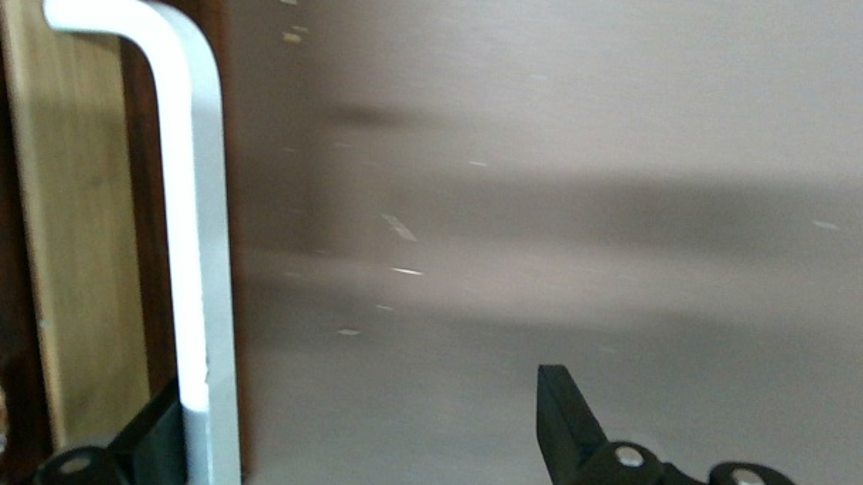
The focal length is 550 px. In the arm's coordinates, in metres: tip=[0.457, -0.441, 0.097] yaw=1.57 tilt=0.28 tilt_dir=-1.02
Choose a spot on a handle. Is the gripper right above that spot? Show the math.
Handle: at (190, 229)
Going straight down, the gripper lands at: (443, 256)
Gap right in the picture ≈ -0.028 m
Gap up in the picture ≈ 0.060 m
Picture right, in the arm's axes = (cos(yaw), sin(yaw)) = (cos(1.57), sin(1.57)) = (0.001, 1.000)
Picture up, in the arm's axes = (-sin(yaw), cos(yaw)) = (-1.000, 0.001)
Move = gap right × picture right + gap up × picture up = -0.028 × (0.001, 1.000) + 0.060 × (-1.000, 0.001) = (-0.060, -0.028) m
New position = tip + move = (0.457, -0.441) + (-0.060, -0.028) = (0.397, -0.469) m
Distance to move = √((-0.060)² + (-0.028)²) = 0.066 m
Lined up (within 0.02 m)? 0.066 ≥ 0.02, so no
